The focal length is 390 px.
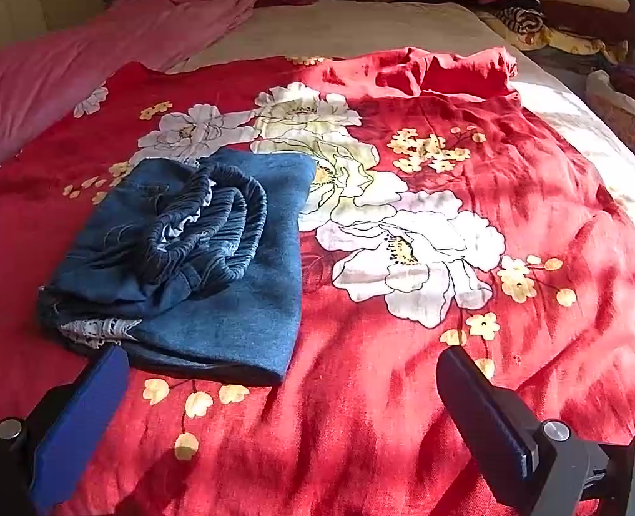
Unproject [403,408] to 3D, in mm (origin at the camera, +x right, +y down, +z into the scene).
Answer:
(49, 83, 199)

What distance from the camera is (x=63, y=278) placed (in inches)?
8.54

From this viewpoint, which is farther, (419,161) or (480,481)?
(419,161)

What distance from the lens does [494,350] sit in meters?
0.22

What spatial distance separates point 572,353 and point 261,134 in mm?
387

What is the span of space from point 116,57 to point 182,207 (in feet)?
2.20

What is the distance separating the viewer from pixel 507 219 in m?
0.30

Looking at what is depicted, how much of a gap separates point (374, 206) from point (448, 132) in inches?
7.15

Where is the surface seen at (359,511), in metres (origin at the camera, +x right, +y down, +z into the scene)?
(0.025, 0.129, 0.164)

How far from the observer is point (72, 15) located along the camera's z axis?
192.0 centimetres

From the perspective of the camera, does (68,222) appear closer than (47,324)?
No

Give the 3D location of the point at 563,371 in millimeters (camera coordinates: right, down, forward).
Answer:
(150, 69, 191)

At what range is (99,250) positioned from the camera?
242 millimetres

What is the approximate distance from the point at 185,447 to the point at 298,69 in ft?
1.87

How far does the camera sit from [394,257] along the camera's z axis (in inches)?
10.95

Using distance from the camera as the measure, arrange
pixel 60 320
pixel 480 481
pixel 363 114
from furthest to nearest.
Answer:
pixel 363 114 → pixel 60 320 → pixel 480 481

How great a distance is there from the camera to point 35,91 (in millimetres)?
525

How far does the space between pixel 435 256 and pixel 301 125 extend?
25.6cm

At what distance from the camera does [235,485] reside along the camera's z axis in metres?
0.18

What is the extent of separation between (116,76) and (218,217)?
625 mm

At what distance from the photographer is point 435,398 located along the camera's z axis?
20.4 cm

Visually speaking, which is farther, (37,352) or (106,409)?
(37,352)

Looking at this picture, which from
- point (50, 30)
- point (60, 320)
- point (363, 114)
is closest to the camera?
point (60, 320)
